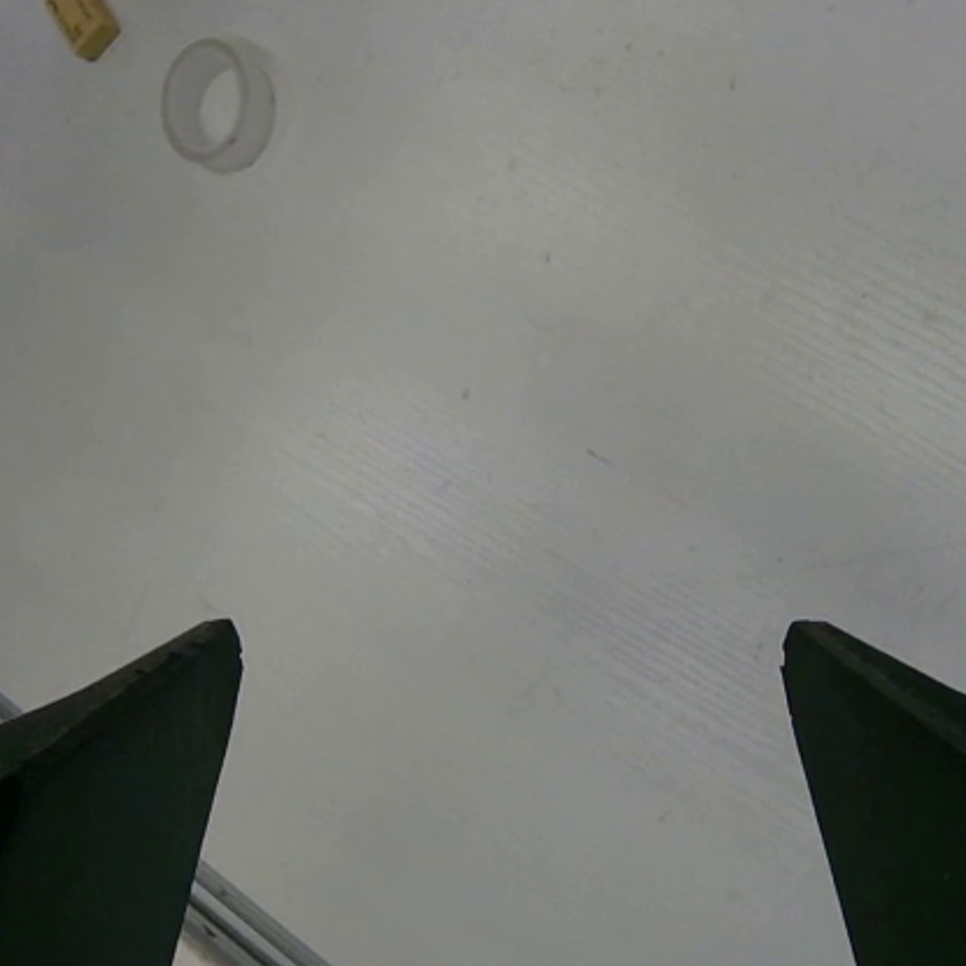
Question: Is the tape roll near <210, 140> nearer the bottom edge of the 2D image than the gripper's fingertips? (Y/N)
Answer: N

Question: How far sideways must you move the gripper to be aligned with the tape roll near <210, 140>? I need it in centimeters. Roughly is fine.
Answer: left: 14cm

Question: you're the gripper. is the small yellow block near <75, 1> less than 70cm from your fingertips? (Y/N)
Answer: Y

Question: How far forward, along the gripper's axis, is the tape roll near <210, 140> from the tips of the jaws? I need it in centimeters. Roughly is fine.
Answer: 32cm

